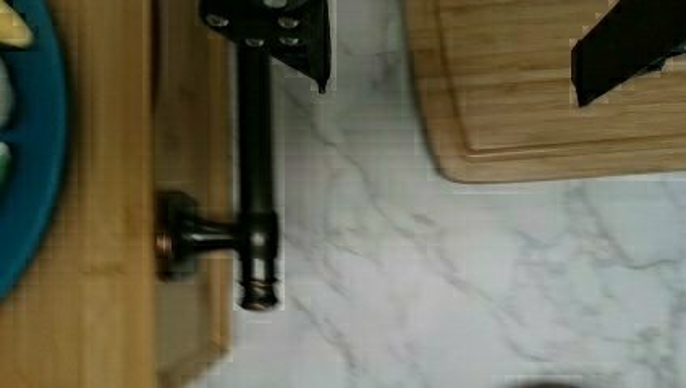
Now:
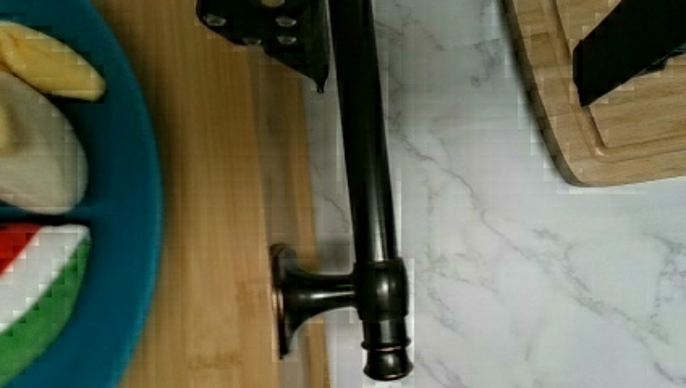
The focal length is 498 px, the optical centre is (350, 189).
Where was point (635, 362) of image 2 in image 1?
[489, 335]
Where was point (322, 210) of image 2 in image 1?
hidden
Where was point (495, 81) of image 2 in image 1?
[391, 86]
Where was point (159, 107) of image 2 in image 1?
[81, 65]
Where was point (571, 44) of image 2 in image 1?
[452, 61]
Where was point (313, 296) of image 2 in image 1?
[202, 237]
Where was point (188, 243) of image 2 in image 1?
[90, 173]
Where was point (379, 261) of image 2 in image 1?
[256, 211]
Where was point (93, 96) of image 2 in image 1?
[26, 48]
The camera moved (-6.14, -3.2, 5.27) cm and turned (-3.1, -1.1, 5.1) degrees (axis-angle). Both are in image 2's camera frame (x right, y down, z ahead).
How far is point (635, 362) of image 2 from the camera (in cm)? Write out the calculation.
Match in image 1: (489, 335)
Lens distortion: small
With the camera's turn undone = (489, 335) rotated by (3.1, 1.1, -5.1) degrees = (509, 294)
Shift in x = 509 - 635 = -126 px
Pixels from centre = 509 - 350 = 159 px
Depth = (focal length * move right - pixels from centre * move ahead) / shift = (498 * (-6.14) - 159 * 5.27) / (-126) = (-3057.72 - 837.93) / (-126) = -3895.65 / (-126) = 30.9 cm
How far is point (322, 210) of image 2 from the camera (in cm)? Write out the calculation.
Match in image 1: hidden, so can't triangulate
Depth by eye ≈ 33.1 cm
